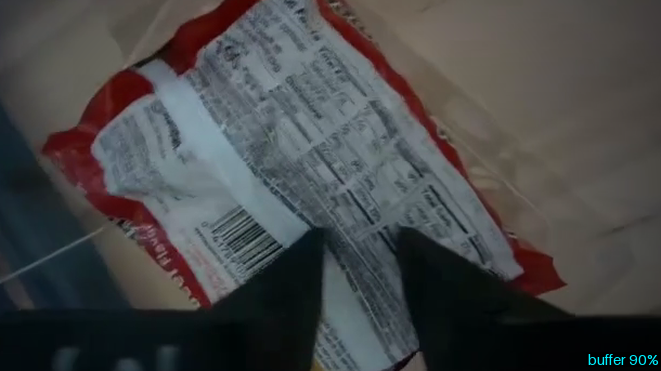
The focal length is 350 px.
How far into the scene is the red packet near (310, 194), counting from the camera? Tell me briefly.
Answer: Maybe 4.2 in.
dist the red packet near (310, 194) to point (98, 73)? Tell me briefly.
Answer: Approximately 4.4 in.
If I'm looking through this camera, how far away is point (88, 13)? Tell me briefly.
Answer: 5.6 in, roughly.
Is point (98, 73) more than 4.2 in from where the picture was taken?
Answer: Yes.
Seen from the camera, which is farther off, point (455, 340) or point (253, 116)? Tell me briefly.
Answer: It's point (253, 116).
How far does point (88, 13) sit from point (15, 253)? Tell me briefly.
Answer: Around 4.6 in.
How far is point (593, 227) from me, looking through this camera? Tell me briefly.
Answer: That's 5.4 in.
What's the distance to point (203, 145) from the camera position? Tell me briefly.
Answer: Maybe 4.3 in.
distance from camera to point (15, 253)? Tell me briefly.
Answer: Roughly 6.5 in.
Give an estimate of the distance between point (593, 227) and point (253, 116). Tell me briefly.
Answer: It's about 5.4 in.
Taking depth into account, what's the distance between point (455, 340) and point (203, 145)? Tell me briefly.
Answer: Approximately 3.4 in.
